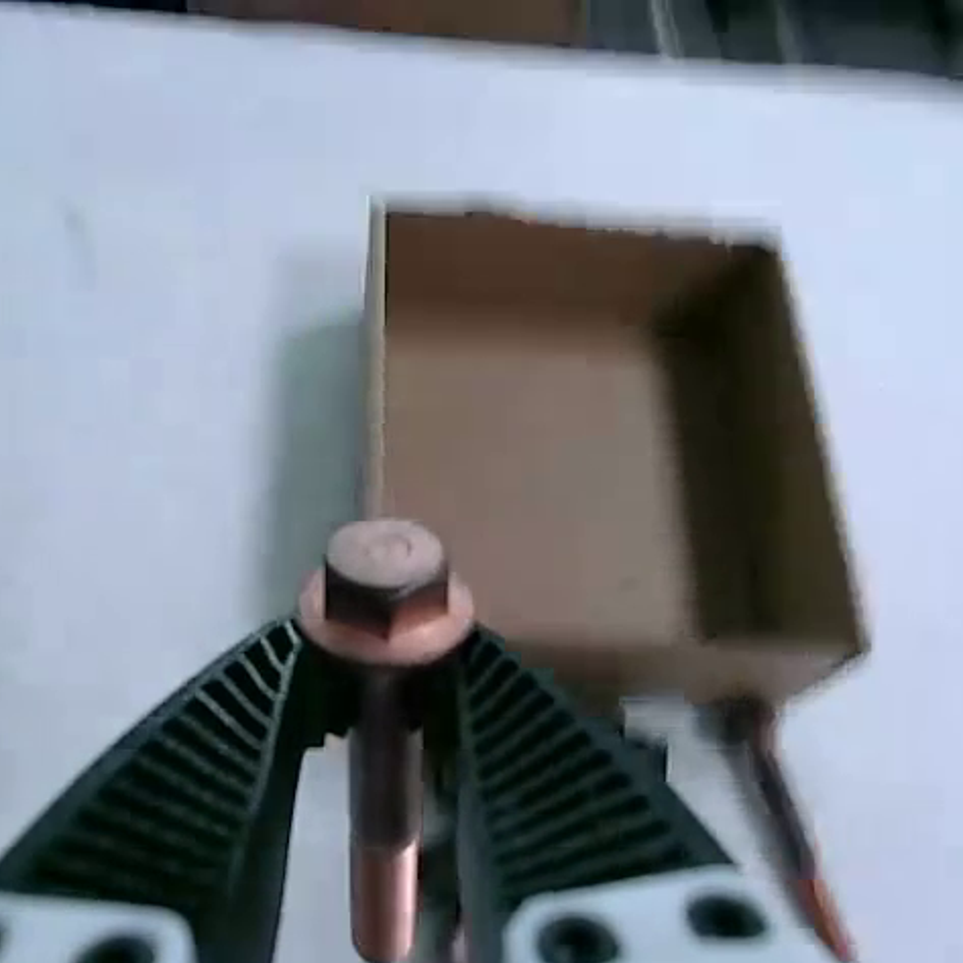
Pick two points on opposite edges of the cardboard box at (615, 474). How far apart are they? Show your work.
True span ~ 16.8 cm
Opposite edges: (613, 699), (618, 231)
Apparent span = sqrt((618 - 613)**2 + (699 - 231)**2) = 468 px
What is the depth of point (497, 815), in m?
0.089
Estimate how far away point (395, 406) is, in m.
0.356
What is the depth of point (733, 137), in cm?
45.2
